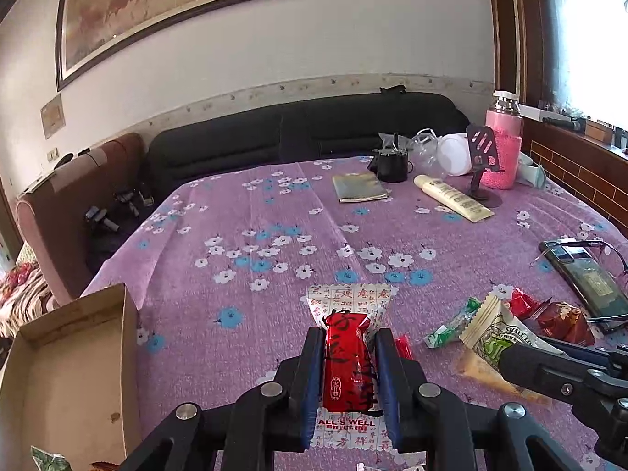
Query: In the camera image, the red packet located at column 347, row 365 is present on which side of the green packet located at column 452, row 329: left or right?
Result: left
Query: In a horizontally flipped copy of this photo, is the green packet located at column 452, row 329 to the right or left of the red packet located at column 347, row 365?
Result: left
